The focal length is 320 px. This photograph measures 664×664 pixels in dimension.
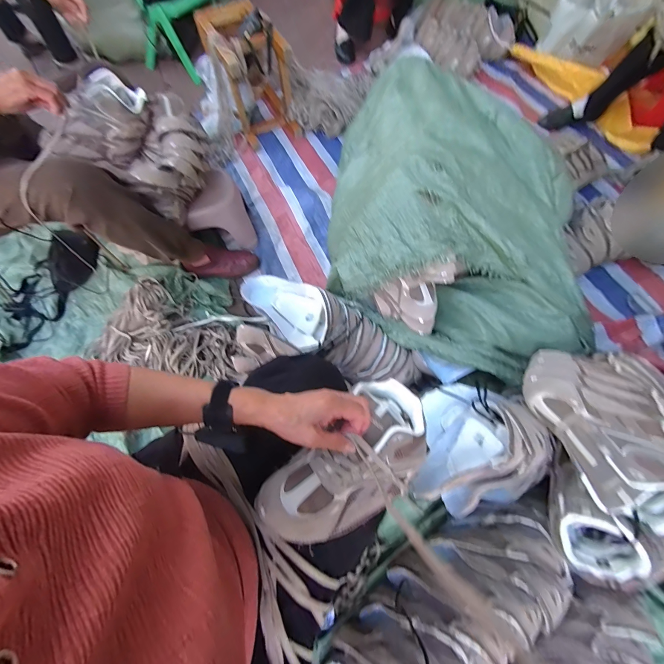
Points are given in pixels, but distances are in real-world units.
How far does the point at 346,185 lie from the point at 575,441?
80.8 centimetres

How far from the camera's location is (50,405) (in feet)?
0.936

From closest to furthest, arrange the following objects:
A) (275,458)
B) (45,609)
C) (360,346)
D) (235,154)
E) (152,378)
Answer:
(45,609)
(152,378)
(275,458)
(360,346)
(235,154)

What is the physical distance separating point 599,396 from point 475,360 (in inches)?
9.47

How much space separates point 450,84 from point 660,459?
91.5 cm

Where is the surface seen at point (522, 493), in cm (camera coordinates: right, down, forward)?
(39.7, 33.7, 65.7)

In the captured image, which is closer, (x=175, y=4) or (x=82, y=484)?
(x=82, y=484)

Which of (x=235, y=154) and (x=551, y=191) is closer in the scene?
(x=551, y=191)

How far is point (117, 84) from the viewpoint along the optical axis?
2.464 feet

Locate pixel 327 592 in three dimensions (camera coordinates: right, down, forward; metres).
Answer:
(-0.005, 0.329, 0.397)

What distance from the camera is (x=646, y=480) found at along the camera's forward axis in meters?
0.419

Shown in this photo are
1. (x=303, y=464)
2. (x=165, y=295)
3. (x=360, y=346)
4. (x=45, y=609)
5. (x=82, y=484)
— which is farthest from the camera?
(x=165, y=295)

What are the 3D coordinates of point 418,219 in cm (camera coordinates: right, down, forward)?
(18.6, -24.1, 67.9)

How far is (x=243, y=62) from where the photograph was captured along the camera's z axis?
3.673 feet

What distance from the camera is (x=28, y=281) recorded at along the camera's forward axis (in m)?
0.986

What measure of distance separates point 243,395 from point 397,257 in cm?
44.7

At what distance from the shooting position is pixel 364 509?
1.380 feet

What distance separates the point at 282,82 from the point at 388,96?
0.626 m

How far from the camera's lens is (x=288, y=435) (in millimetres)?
374

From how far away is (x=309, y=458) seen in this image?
1.452 feet

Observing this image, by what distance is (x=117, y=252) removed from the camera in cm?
99.6

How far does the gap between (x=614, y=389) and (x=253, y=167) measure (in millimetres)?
1343

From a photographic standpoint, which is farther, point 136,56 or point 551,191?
point 136,56
